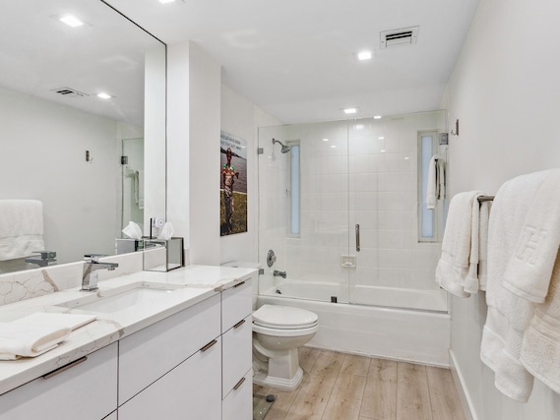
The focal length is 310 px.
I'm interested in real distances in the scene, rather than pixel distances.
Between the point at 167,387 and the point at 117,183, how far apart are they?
1.16m

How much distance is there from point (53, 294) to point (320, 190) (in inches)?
103

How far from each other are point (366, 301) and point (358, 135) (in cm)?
171

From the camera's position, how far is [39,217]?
142cm

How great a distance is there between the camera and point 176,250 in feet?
6.47

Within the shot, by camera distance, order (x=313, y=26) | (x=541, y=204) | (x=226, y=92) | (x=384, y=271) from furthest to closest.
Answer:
(x=384, y=271)
(x=226, y=92)
(x=313, y=26)
(x=541, y=204)

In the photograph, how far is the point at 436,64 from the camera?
89.5 inches

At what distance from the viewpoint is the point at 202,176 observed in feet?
7.07

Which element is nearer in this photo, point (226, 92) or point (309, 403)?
point (309, 403)

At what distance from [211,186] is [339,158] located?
165cm

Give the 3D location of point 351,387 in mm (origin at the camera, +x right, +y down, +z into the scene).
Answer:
(530, 1300, 2275)

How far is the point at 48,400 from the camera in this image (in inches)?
30.9

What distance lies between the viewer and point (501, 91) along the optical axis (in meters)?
1.29

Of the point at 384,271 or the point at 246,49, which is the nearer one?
the point at 246,49

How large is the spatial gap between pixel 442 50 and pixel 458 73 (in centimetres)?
21

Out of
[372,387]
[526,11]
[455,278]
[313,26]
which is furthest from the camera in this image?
[372,387]

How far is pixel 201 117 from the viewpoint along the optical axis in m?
2.13

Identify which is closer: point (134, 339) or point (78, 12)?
point (134, 339)

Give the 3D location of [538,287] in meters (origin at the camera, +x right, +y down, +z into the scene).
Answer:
(0.52, 0.16, 0.61)

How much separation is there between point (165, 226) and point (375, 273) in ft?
7.37

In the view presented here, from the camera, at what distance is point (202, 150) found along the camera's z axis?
2146 millimetres

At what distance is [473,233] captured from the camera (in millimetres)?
1321

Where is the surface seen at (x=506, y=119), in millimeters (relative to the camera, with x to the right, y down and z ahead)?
(922, -369, 1237)
